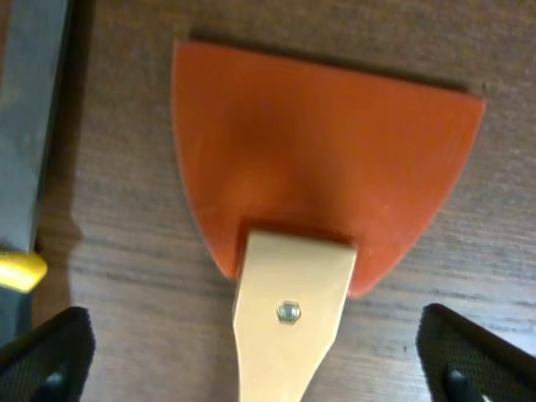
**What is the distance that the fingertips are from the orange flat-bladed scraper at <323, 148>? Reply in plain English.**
Distance is 5.7 cm.

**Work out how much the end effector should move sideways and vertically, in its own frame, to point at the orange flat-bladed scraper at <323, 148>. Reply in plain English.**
It's 2.1 cm to the right and 3.2 cm up.

